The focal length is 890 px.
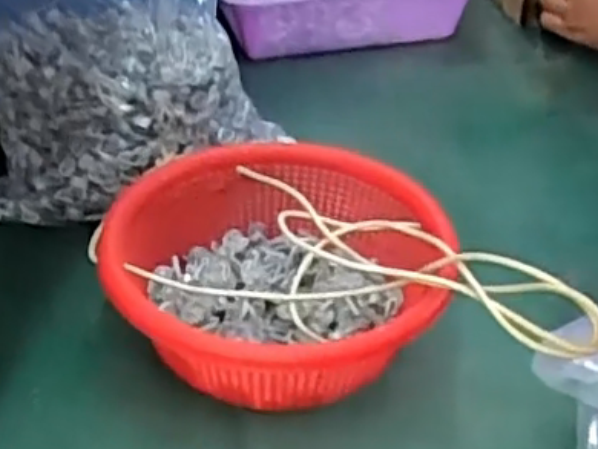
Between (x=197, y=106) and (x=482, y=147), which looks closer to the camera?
(x=197, y=106)

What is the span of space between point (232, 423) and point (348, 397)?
0.07 m

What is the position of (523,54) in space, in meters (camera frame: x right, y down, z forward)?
(0.223, -0.169, 0.902)

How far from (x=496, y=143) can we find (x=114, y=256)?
422 mm

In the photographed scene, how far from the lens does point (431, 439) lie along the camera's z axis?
1.768 ft

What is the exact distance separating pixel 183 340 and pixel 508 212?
0.38 meters

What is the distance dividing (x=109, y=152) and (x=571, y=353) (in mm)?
376

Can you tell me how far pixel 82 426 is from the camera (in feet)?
1.78

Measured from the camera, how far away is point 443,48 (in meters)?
0.94

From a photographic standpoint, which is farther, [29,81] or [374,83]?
[374,83]

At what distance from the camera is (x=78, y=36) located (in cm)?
68.6

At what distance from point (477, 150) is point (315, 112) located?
15.6 centimetres

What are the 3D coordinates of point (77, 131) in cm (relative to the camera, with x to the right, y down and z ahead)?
(-16.8, -7.1, 67.4)

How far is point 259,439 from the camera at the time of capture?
0.54 metres

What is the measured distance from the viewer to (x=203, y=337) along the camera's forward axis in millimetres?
497

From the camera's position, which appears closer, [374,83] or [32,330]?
[32,330]

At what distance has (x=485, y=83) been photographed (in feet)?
2.89

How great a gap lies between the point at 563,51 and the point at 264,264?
443 millimetres

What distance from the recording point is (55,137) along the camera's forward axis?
68.5 cm

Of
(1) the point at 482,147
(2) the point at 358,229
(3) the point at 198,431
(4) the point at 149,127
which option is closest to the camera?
(3) the point at 198,431

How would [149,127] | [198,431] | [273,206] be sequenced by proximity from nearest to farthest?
[198,431] < [149,127] < [273,206]

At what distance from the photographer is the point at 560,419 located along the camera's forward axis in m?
0.54

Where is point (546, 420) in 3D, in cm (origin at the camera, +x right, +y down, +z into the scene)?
(15.0, 11.9, 54.1)
